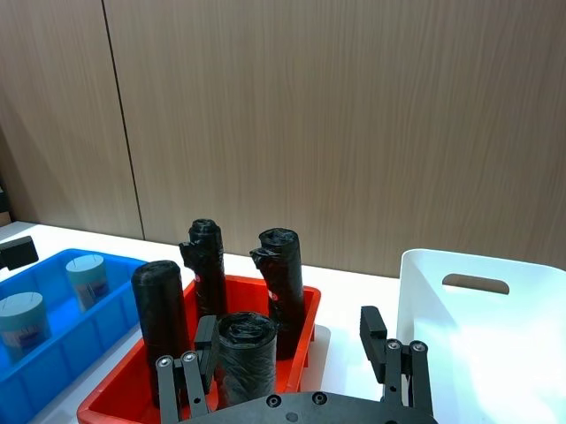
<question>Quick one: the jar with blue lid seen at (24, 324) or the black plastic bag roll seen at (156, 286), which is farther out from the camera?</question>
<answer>The jar with blue lid.</answer>
